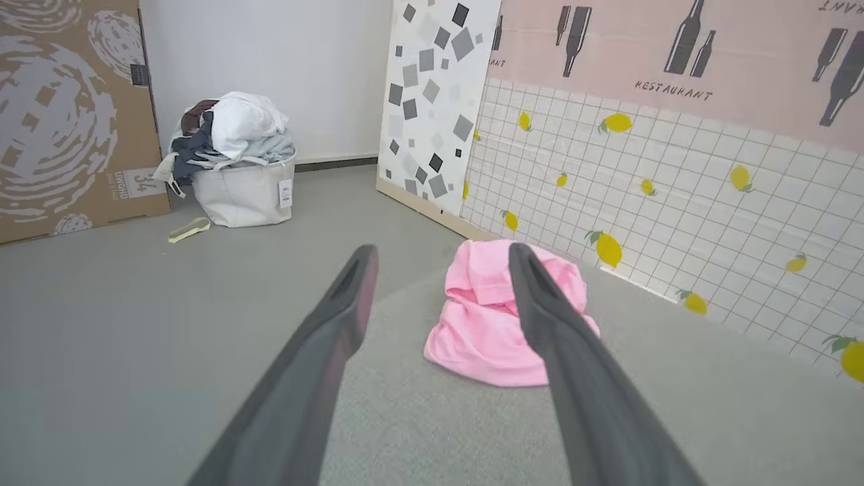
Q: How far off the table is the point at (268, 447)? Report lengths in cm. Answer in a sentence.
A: Its height is 21.2 centimeters.
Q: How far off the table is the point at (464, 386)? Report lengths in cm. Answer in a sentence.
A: It's 0.0 centimeters up.
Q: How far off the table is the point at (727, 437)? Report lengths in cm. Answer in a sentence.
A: It's 0.0 centimeters up.
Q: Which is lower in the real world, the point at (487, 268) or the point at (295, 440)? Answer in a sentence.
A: The point at (487, 268) is lower.
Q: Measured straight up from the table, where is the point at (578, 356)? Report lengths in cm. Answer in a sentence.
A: Its height is 22.0 centimeters.
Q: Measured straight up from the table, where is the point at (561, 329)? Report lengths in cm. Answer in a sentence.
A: Its height is 22.0 centimeters.
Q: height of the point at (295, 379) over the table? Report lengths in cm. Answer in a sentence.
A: It's 21.3 centimeters up.
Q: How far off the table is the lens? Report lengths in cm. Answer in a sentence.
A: The camera is at 27.0 centimeters.
